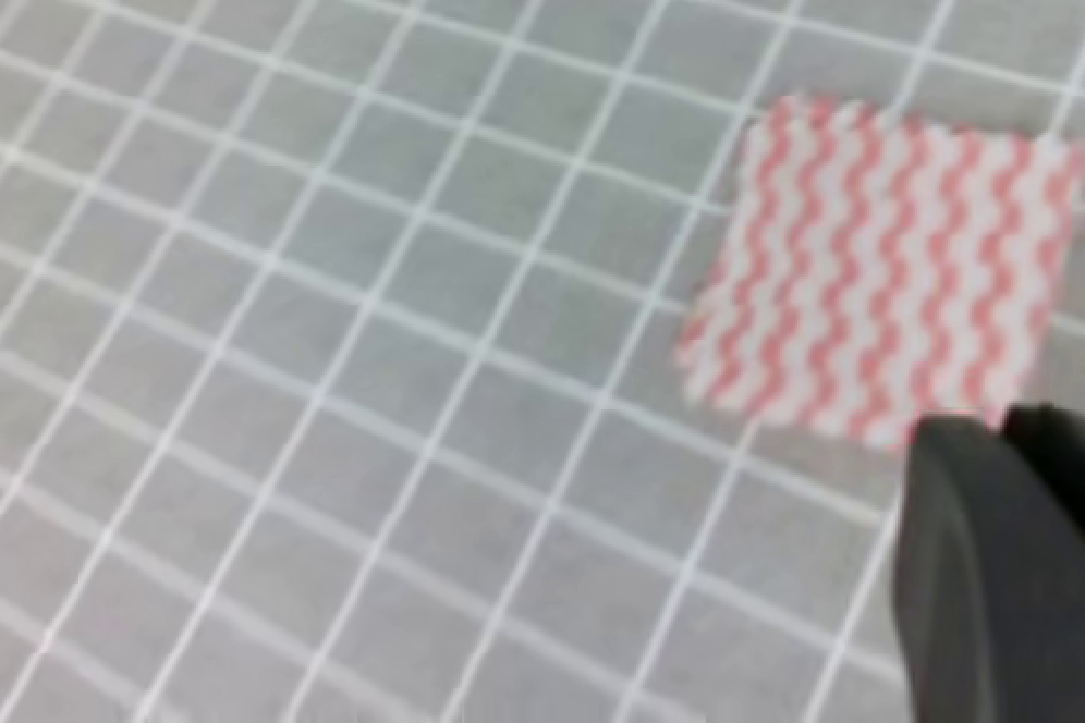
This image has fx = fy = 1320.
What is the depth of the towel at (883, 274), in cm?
39.0
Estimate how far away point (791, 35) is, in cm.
46.1
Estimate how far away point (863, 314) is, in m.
0.41
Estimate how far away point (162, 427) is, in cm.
47.4
